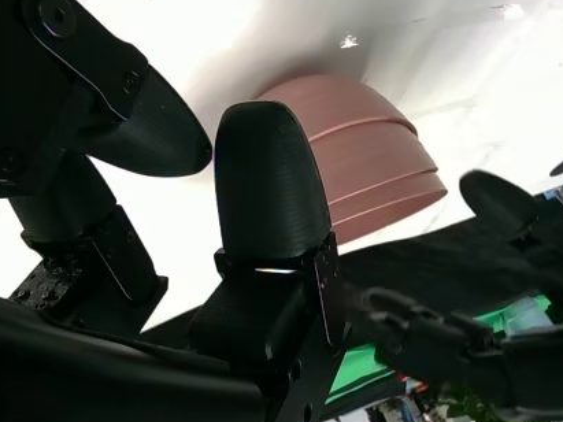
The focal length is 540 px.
Question: Need depth of the spot at pixel (551, 404) from the camera.
A) 37.0in
B) 18.8in
C) 4.8in
D) 9.5in
Answer: D

Question: distance from the spot at pixel (34, 81) to the spot at pixel (65, 43)?
Answer: 0.3in.

Question: Is the spot at pixel (489, 204) or the spot at pixel (34, 81) the nearer one?
A) the spot at pixel (34, 81)
B) the spot at pixel (489, 204)
Answer: A

Question: What's the spatial distance between the spot at pixel (463, 207) and the spot at pixel (381, 250)?
A) 8.8in
B) 12.6in
C) 18.0in
Answer: A

Question: Distance of the spot at pixel (381, 250) from the lens?
A) 62.7in
B) 37.0in
C) 106.4in
D) 180.5in
Answer: B

